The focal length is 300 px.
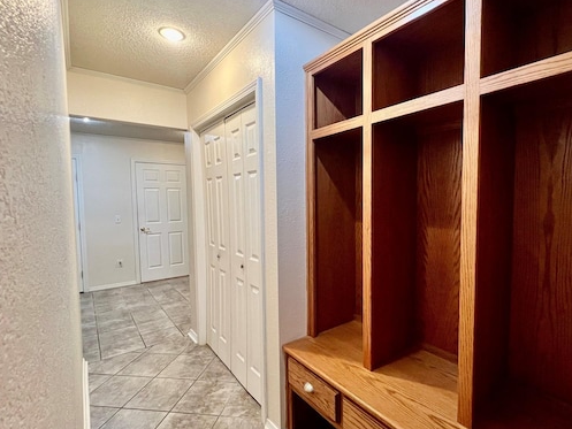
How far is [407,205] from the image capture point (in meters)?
1.37

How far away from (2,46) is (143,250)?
5.04 metres

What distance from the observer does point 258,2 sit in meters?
1.64

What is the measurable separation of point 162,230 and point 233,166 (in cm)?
341

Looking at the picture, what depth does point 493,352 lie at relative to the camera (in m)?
1.02

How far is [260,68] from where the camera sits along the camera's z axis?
1.74 metres

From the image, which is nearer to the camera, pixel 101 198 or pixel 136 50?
pixel 136 50

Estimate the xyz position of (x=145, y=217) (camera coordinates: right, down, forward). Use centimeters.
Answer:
(-218, 6, 498)

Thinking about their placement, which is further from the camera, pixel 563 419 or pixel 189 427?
pixel 189 427

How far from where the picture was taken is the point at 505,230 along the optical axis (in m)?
1.04

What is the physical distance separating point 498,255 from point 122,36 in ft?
8.05

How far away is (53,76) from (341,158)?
1272 mm

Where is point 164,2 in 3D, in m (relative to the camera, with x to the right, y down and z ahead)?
(-0.64, -1.13, 1.68)

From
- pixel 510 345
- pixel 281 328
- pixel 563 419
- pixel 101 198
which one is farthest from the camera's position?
pixel 101 198

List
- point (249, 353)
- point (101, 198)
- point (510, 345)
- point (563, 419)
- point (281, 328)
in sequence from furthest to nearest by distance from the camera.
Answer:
point (101, 198) → point (249, 353) → point (281, 328) → point (510, 345) → point (563, 419)

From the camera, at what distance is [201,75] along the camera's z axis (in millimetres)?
2544

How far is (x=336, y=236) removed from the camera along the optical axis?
1729 mm

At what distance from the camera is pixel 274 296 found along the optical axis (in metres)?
1.68

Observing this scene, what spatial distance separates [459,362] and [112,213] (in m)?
4.94

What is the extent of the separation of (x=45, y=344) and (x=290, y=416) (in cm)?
151

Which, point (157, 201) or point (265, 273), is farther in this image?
point (157, 201)

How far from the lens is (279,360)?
166cm

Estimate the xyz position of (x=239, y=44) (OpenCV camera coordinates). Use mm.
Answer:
(-280, -1093, 1967)
